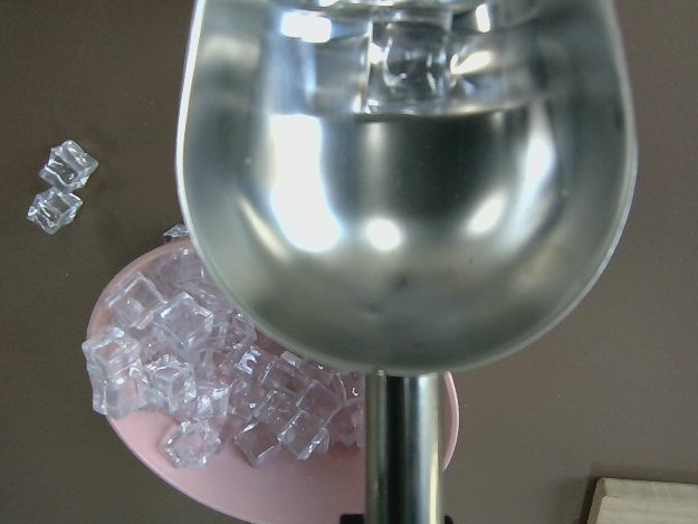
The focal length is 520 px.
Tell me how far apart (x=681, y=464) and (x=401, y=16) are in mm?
379

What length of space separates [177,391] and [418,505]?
0.233m

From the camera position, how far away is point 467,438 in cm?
38.4

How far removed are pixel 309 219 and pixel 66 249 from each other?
315 millimetres

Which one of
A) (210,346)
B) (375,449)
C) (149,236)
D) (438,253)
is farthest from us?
(149,236)

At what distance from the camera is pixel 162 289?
26.1cm

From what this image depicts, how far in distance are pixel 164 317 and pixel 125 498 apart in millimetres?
326

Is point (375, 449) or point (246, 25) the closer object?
point (375, 449)

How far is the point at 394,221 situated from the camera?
0.395ft

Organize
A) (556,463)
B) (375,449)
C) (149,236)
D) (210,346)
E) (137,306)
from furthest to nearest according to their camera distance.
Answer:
(556,463) → (149,236) → (210,346) → (137,306) → (375,449)

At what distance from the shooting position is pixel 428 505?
89mm

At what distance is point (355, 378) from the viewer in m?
0.303

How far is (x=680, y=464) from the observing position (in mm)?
360

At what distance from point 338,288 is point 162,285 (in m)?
0.168

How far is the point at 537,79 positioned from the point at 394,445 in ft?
0.303

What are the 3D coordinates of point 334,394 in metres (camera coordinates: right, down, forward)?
(-0.009, 0.081, 0.314)

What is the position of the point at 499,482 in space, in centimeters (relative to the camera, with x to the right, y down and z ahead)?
(11.7, 17.1, 39.9)

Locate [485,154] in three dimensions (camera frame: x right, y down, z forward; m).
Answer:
(0.032, -0.025, 0.122)

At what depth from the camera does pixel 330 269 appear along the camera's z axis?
119 millimetres

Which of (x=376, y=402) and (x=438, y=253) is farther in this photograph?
(x=438, y=253)

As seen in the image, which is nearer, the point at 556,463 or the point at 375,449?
the point at 375,449

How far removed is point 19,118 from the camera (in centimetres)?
32.8

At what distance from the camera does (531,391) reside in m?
0.353
